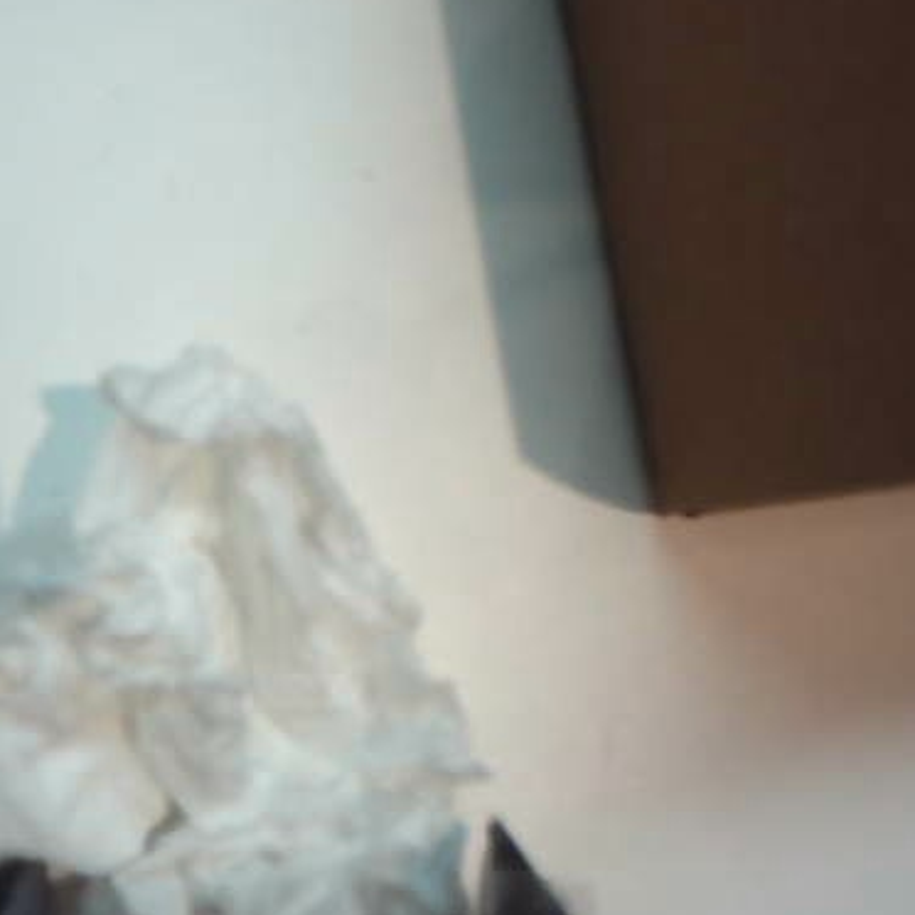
**Question:** How far do you have to raise or lower the gripper, in its own frame, to point straight at the brown paper box at [820, 151]?
**Answer:** Up by 2.0in.

**Question:** Figure out whether the brown paper box at [820, 151] lies left or right of the hand.
**Answer:** Right.

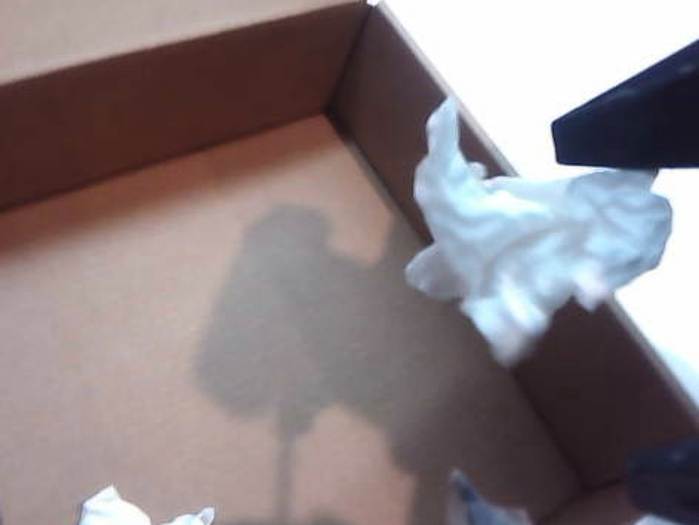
**Question:** Figure out whether the paper box at [95, 324] lies left or right of the hand.
**Answer:** Left.

